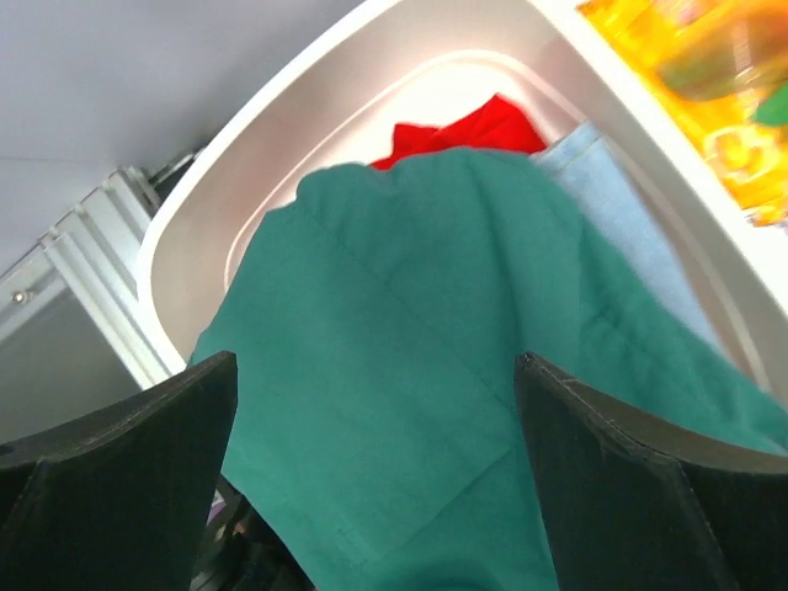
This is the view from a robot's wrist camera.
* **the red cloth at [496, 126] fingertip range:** 0.189 metres.
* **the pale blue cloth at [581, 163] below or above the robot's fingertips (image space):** Above.
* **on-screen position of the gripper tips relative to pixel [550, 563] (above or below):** Above.
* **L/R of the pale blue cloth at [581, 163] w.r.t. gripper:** Right.
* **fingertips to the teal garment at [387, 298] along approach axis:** 0.070 metres.
